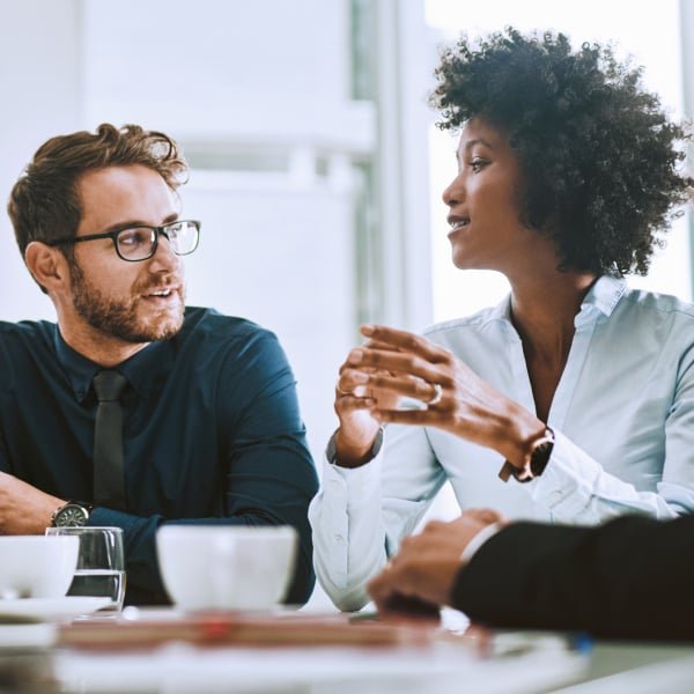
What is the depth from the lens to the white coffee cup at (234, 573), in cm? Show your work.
Edges: (158, 564), (295, 564)
Real span across the view ≈ 7.7 cm
Span in the image = 295 − 158 = 137 px
Focal length ≈ 1970 px
Depth = focal length × real span / span in the image = 1970 × 7.7 / 137 = 110.7 cm
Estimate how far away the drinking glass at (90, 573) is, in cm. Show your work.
Edges: (109, 527), (109, 610)
Real span across the view ≈ 6.7 cm
Span in the image = 610 − 527 = 83 px
Depth = focal length × real span / span in the image = 1970 × 6.7 / 83 = 159.0 cm
